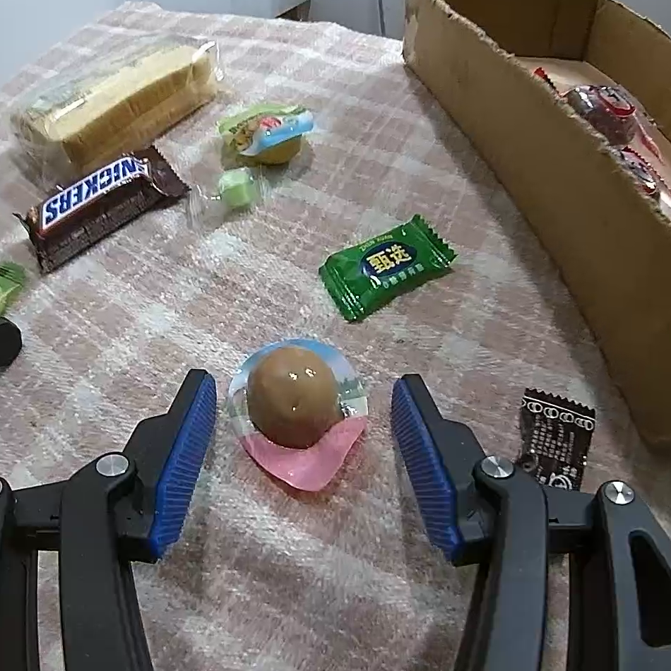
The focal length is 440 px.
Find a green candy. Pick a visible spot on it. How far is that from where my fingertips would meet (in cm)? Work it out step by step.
Where the fingertips would meet: pixel (303, 392), depth ≈ 12.9 cm
Green candy: pixel (361, 276), depth ≈ 14.7 cm
Forward = object depth - fingertip depth = 14.7 - 12.9 = 1.8 cm
Right of the fingertips ≈ 2.0 cm
Down from the fingertips ≈ -3.5 cm
Straight-line distance = √(forward² + right² + down²) = √(1.8² + 2.0² + (-3.5)²) = 4.4 cm
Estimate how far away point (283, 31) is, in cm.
27.8
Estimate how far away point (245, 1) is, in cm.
54.0
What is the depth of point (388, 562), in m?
0.095
